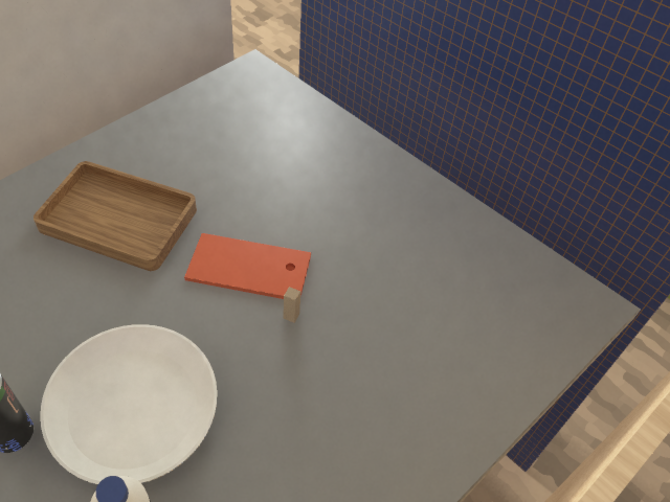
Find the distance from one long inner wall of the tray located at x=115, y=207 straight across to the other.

13.3 centimeters

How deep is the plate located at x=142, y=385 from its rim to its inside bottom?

2.2 centimeters

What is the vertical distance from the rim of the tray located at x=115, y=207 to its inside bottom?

2.0 centimeters

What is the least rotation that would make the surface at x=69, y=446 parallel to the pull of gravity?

63 deg

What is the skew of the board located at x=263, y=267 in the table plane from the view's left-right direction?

10 deg

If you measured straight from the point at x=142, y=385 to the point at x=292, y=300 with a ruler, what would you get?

22.8 centimeters

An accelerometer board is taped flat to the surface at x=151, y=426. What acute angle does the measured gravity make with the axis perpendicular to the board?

0 deg

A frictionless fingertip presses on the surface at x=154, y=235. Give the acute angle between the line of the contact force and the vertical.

0 deg

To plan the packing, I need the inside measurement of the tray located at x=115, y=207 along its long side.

20.4 centimeters

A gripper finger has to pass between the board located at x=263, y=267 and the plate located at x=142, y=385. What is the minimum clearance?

10.2 centimeters

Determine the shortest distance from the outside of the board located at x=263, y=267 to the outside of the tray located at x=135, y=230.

3.2 centimeters

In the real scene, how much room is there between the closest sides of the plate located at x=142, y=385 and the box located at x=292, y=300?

12.8 centimeters

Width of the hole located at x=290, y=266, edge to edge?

1.4 centimeters

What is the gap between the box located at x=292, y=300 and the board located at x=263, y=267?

1.6 centimeters

